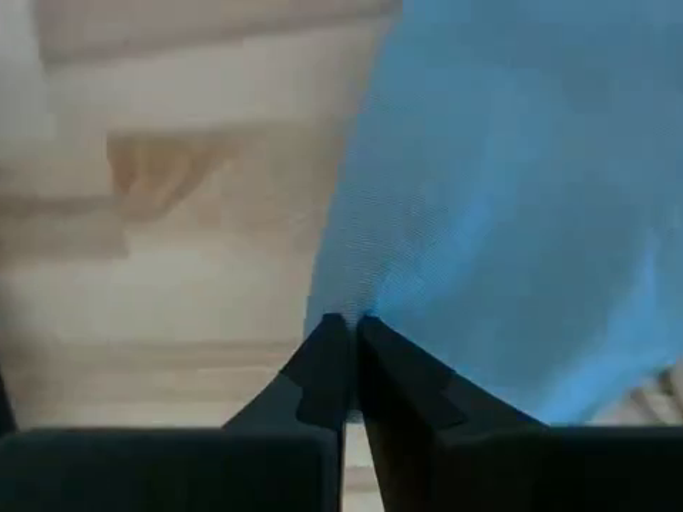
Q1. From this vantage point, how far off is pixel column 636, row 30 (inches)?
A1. 4.7 in

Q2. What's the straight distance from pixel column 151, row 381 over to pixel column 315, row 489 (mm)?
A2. 155 mm

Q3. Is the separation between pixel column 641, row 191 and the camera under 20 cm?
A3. Yep

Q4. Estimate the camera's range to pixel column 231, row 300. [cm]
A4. 15.8 cm

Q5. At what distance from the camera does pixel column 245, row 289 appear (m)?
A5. 0.156 m

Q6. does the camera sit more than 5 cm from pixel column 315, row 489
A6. Nope

